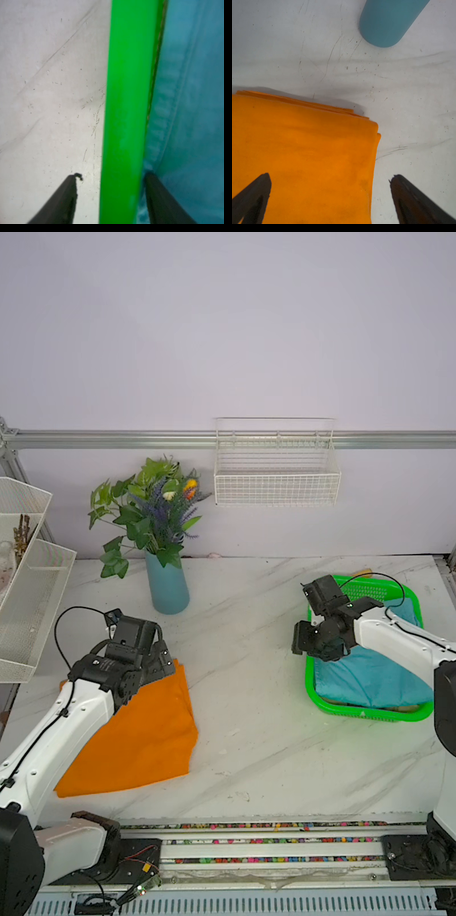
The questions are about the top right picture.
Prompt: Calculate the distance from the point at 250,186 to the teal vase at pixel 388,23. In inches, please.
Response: 10.8

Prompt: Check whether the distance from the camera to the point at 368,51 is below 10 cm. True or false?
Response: false

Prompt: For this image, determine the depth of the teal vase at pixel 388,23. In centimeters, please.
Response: 22.4

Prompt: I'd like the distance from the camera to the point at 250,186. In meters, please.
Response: 0.072

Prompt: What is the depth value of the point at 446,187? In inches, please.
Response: 10.2

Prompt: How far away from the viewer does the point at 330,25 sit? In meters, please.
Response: 0.275

